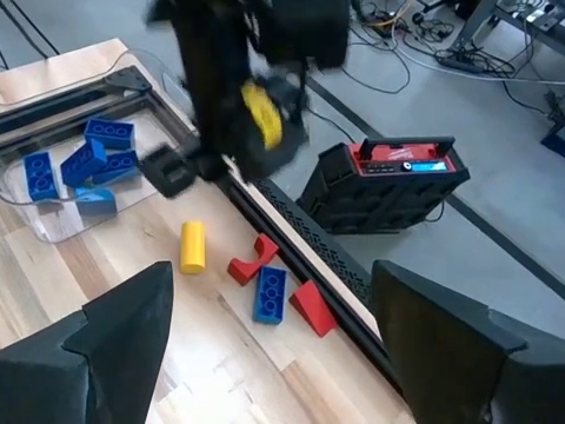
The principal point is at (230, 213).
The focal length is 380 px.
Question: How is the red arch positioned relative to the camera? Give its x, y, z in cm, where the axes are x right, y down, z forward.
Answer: (3.4, 4.7, 48.7)

